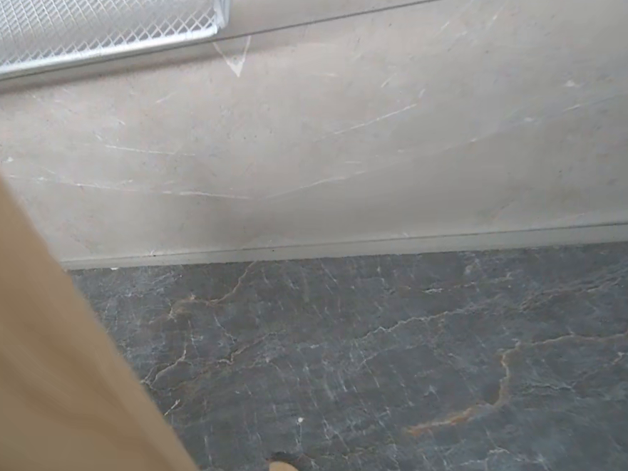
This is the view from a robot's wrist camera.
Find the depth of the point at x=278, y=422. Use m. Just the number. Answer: 0.407
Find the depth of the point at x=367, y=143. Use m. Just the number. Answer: 0.436
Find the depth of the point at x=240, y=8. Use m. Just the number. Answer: 0.344
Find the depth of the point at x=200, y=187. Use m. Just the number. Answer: 0.461
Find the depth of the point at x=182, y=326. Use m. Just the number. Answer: 0.468
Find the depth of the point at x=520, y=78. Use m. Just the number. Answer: 0.401
